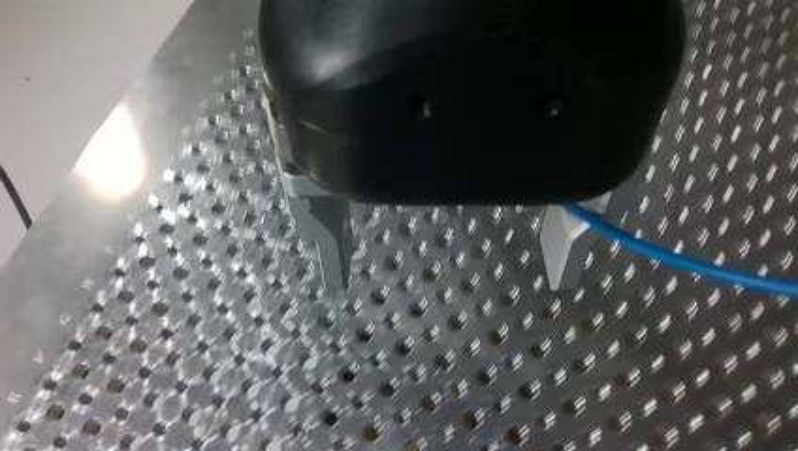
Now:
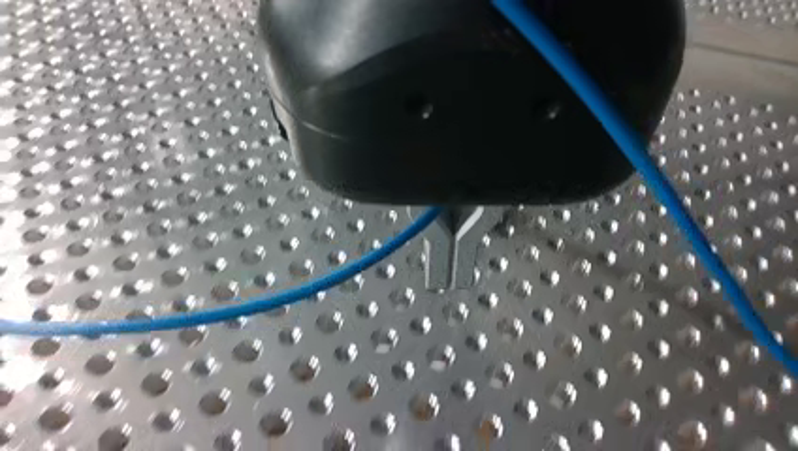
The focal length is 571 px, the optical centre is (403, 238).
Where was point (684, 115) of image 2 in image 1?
out of view
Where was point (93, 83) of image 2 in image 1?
out of view
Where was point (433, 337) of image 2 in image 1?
out of view
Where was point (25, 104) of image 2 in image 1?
out of view
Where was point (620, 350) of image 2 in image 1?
out of view
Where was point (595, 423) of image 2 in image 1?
out of view
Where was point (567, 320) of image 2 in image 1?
out of view
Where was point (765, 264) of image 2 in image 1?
out of view
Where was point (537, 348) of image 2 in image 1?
out of view
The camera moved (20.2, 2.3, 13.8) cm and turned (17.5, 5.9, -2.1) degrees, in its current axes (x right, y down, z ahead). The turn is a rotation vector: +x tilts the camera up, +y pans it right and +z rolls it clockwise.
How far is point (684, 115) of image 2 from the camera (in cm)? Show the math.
In image 1: out of view, so can't triangulate
Depth by eye ≈ 31.5 cm
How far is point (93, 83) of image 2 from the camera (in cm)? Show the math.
In image 1: out of view, so can't triangulate
Depth by eye ≈ 29.7 cm
